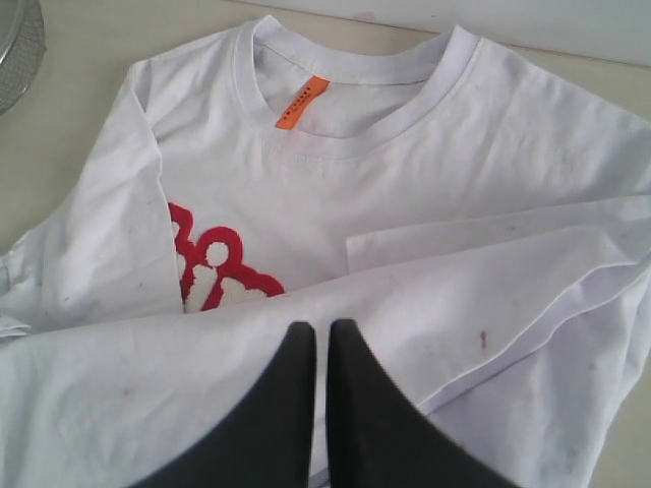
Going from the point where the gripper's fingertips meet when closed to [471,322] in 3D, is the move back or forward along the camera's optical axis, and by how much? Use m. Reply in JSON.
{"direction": "forward", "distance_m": 0.141}

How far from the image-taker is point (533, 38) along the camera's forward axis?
1.039ft

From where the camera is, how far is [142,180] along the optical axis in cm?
39.7

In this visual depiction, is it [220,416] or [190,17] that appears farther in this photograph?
[190,17]

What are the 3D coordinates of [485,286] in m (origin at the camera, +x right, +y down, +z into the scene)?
(0.084, 0.033, 0.260)

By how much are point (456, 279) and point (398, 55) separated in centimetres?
17.4

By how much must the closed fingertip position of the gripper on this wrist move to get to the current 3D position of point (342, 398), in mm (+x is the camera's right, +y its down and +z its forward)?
(4, -3, -37)

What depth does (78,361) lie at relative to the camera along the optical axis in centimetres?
35.6

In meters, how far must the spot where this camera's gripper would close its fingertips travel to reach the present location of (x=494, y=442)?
0.163

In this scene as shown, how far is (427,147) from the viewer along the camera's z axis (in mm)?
317

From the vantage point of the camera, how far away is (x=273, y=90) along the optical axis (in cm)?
38.3

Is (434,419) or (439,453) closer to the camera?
(439,453)

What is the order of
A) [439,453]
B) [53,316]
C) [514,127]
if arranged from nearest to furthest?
[439,453] < [514,127] < [53,316]

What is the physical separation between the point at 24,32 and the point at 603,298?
0.538m

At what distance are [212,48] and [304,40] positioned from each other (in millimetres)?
83

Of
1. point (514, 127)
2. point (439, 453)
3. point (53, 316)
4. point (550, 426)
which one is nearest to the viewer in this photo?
point (439, 453)

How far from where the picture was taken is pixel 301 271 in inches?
12.72

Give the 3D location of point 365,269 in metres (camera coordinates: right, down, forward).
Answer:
(0.025, 0.029, 0.303)

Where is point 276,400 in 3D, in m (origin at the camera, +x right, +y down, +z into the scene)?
(-0.008, 0.029, 0.081)

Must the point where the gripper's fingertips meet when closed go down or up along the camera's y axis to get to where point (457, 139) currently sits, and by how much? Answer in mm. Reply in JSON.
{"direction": "up", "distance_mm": 83}

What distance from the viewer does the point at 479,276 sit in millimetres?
264

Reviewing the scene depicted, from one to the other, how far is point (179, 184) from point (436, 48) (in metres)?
0.212

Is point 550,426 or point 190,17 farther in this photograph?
point 190,17

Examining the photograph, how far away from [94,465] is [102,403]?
38 mm

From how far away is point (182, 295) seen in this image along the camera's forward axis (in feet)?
1.151

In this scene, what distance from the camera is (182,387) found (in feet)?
1.058

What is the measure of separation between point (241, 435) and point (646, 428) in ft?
0.749
